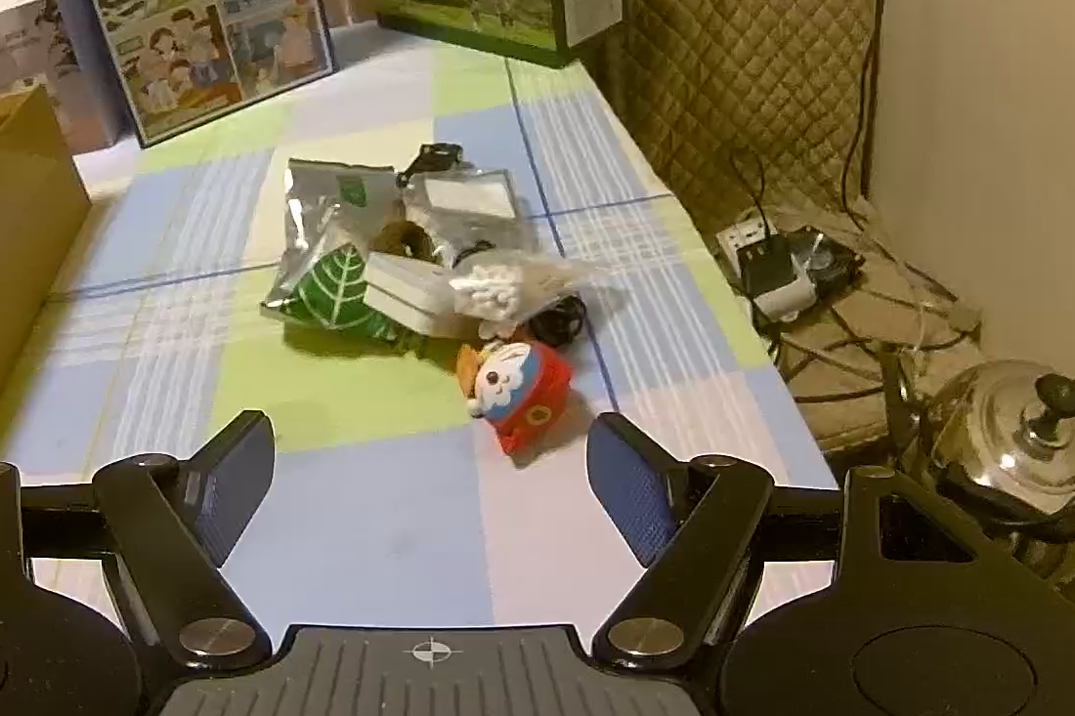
Question: Let's figure out how wide the red Doraemon toy seen at (516, 384) is. In centimetres, please. Just the number.
Answer: 5

Question: Looking at this photo, is the red Doraemon toy seen at (516, 384) or the kettle seen at (1015, 441) farther from where the picture was taken?
Answer: kettle

